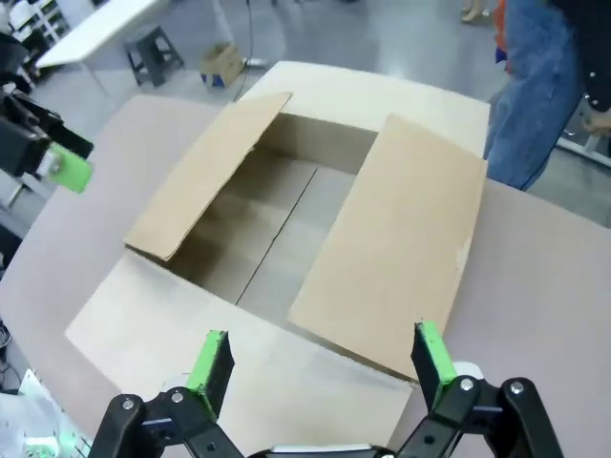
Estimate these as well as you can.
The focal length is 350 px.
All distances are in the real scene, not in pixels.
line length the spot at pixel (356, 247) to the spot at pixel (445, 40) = 2.24 m
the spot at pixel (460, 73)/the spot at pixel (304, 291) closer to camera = The spot at pixel (304, 291)
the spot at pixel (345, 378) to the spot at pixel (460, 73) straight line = 1.98 m
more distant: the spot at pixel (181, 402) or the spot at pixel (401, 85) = The spot at pixel (401, 85)
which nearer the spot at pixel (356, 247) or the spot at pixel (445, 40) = The spot at pixel (356, 247)
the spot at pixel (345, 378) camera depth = 0.26 m
